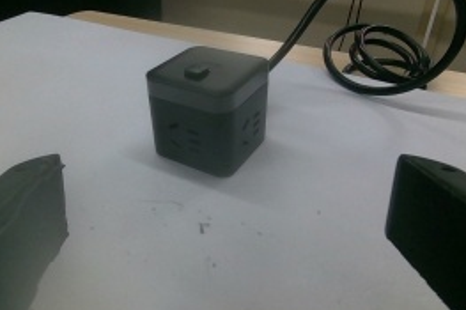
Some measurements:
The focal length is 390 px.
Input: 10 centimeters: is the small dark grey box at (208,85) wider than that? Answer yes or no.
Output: no
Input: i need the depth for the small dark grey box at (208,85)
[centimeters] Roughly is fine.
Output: about 21 centimeters
